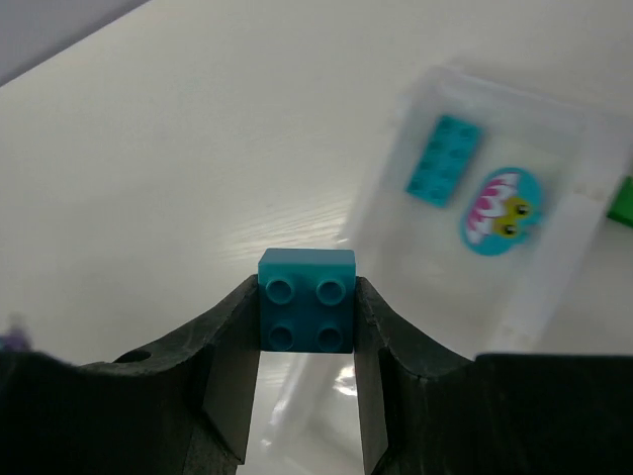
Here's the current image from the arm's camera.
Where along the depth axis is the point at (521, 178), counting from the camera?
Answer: 254 millimetres
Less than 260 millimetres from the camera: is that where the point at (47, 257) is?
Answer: No
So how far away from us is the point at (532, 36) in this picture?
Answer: 277 millimetres
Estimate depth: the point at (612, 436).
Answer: 29 millimetres
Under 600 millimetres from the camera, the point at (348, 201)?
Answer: Yes
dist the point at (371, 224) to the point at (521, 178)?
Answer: 102 millimetres
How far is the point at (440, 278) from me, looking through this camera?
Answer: 309 millimetres
